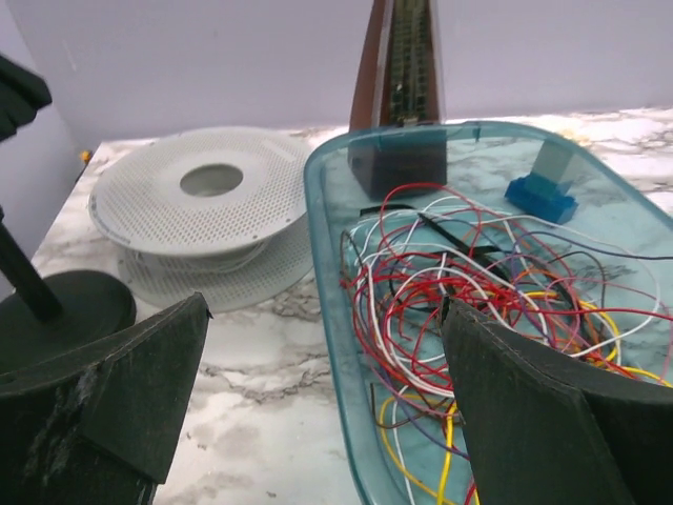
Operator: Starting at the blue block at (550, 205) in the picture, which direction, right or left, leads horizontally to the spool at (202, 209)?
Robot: Left
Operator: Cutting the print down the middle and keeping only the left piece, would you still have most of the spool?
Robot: Yes
